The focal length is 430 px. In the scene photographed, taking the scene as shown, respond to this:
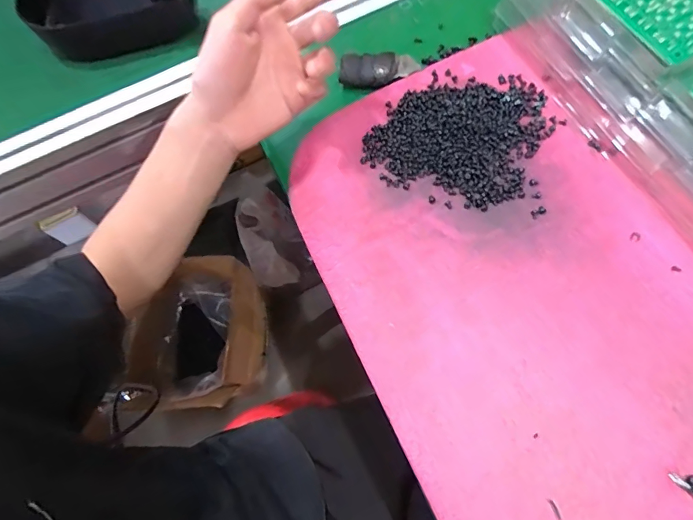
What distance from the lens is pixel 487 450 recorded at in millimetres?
276

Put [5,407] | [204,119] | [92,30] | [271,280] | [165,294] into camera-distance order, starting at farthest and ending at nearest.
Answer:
[165,294]
[271,280]
[92,30]
[204,119]
[5,407]

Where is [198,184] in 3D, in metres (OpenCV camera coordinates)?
(-0.120, -0.061, 0.348)

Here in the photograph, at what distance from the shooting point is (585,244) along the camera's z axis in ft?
1.045

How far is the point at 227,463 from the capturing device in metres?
0.443

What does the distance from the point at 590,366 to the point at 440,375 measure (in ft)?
0.328

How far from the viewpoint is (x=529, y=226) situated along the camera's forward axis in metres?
0.328

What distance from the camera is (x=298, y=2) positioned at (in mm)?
311

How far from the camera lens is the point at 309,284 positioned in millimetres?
1168

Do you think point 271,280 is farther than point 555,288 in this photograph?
Yes

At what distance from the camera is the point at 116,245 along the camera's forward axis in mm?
377

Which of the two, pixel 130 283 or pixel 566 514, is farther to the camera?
pixel 130 283

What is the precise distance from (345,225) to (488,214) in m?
0.113

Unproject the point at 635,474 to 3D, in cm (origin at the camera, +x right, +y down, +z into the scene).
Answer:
(17.6, 13.1, 26.1)

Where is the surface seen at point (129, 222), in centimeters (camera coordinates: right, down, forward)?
(-18.6, -3.2, 36.7)

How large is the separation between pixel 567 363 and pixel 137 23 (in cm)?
51.1

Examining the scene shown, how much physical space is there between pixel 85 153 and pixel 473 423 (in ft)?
1.501

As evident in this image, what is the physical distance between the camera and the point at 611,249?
1.034 feet

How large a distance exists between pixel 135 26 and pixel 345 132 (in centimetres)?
27.1

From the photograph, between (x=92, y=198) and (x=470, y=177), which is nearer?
(x=470, y=177)

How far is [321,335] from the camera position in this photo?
1.136 meters

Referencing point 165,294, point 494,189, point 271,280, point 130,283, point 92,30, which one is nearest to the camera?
point 494,189

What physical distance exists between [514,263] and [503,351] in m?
0.067
